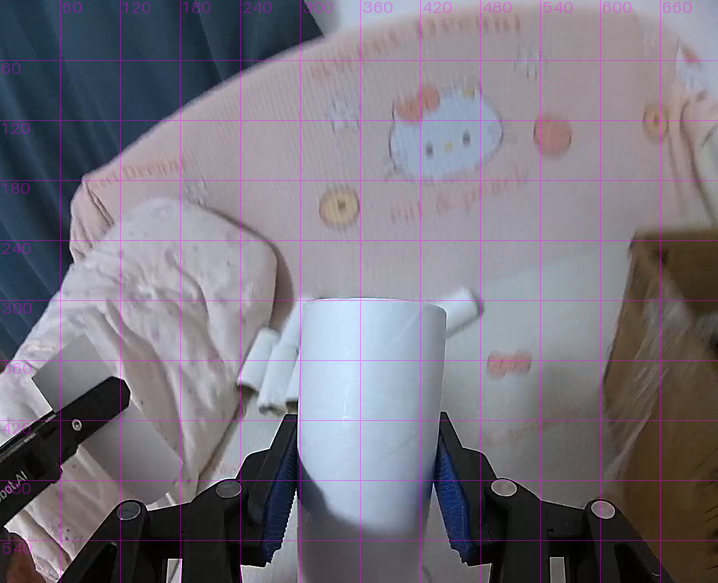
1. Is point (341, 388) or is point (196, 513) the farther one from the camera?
Point (341, 388)
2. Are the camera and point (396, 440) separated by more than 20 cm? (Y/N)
N
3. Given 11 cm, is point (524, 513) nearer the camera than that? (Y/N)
Y
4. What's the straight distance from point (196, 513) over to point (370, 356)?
~6 cm
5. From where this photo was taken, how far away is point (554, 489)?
~23 cm
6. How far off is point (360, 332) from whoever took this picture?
~10 cm
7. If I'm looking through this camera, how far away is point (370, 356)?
~9 cm
